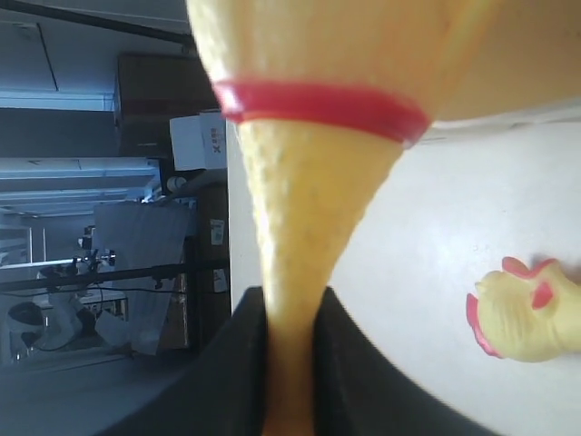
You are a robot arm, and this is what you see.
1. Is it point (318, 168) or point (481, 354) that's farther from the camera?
Probably point (481, 354).
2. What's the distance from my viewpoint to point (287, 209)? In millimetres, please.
That's 90 mm.
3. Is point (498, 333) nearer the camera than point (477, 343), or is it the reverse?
Point (498, 333) is nearer the lens.
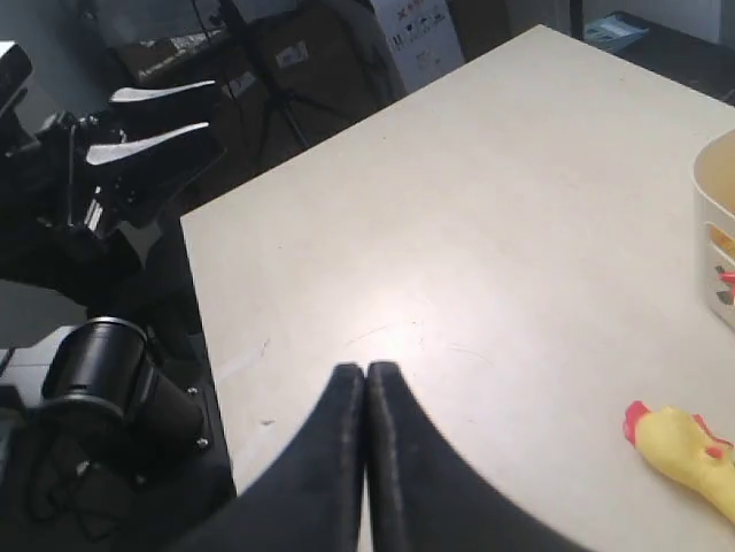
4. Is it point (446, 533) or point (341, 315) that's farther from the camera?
Probably point (341, 315).
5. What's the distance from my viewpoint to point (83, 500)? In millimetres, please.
That's 549 mm.
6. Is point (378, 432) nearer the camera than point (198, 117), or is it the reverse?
Point (378, 432) is nearer the lens.
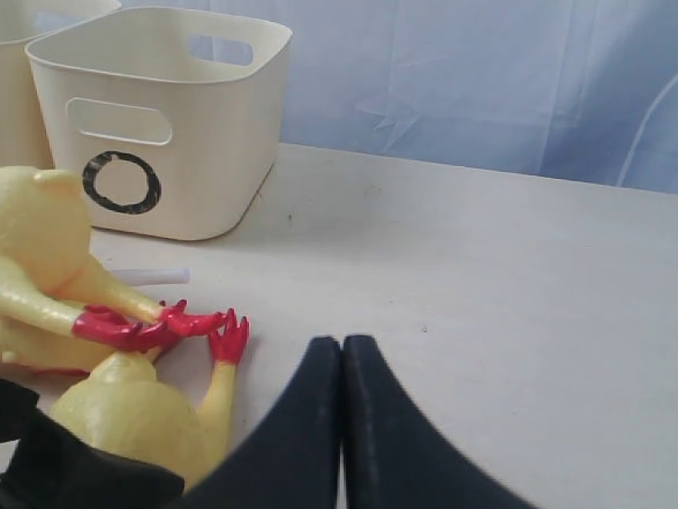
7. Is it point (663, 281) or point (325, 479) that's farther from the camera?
Probably point (663, 281).
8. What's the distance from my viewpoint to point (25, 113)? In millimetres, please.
That's 477 mm.
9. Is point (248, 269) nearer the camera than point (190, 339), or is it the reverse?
Point (190, 339) is nearer the lens.
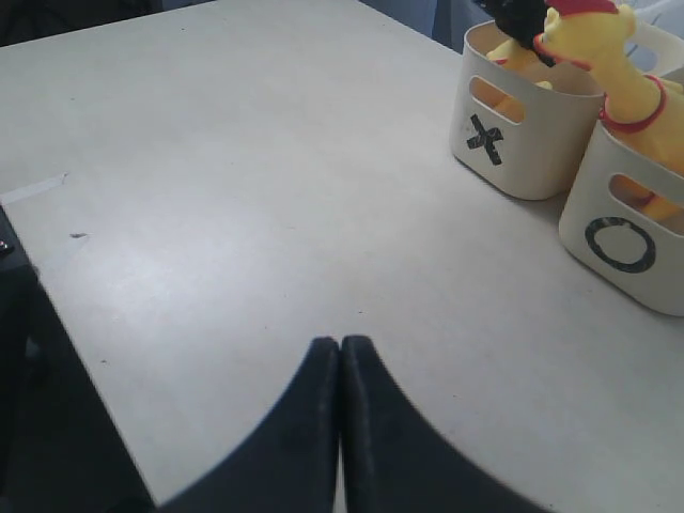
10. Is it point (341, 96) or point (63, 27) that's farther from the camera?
Probably point (63, 27).
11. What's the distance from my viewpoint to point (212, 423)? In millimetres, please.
That's 403 mm.
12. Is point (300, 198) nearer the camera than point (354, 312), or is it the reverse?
Point (354, 312) is nearer the lens.
